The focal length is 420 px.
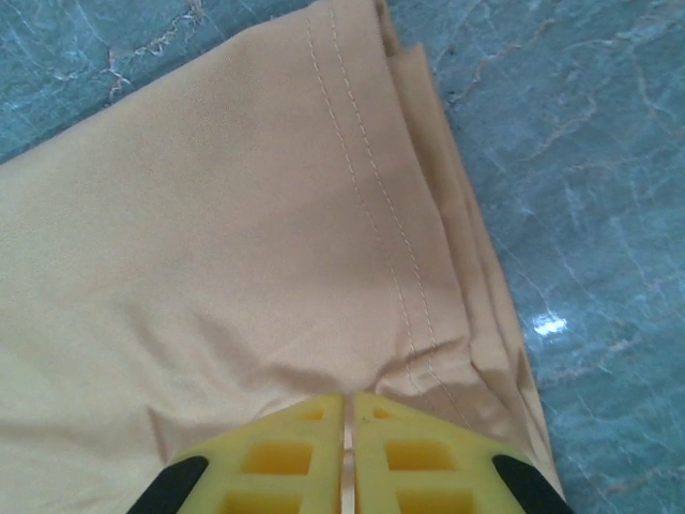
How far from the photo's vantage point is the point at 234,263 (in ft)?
0.419

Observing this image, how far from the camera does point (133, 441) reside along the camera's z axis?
0.149 metres

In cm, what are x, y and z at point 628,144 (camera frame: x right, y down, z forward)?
(7.5, -2.9, 11.0)

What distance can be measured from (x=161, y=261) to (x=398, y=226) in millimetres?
75

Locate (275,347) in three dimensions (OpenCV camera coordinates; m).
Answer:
(-0.023, 0.030, 0.132)

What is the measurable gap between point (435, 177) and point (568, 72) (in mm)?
43

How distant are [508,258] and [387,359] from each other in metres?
0.047

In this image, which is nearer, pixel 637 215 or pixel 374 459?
pixel 374 459

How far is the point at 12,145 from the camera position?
130 millimetres

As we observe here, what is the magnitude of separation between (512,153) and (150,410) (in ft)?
0.471

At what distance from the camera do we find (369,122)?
110mm

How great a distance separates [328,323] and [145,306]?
0.060 meters

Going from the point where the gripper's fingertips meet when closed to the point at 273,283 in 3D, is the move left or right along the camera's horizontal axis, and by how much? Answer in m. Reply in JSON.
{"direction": "left", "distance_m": 0.023}

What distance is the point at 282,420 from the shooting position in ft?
0.249

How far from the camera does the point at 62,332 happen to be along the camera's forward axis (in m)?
0.142

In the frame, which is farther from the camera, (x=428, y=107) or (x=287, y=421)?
(x=428, y=107)

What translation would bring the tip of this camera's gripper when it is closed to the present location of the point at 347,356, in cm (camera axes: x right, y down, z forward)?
(0.0, -0.3, 3.7)

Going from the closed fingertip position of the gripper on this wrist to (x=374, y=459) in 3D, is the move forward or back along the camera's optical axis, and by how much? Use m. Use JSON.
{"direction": "back", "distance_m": 0.031}

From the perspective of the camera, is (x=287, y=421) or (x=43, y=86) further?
(x=43, y=86)

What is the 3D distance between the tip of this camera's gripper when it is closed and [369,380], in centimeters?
3.9

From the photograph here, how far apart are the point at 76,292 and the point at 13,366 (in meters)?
0.042

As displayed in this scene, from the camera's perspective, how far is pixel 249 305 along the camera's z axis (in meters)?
0.130

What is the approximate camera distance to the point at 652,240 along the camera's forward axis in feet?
0.381

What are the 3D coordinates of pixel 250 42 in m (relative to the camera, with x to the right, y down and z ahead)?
(-0.025, -0.055, 0.108)

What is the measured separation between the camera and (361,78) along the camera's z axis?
107 millimetres
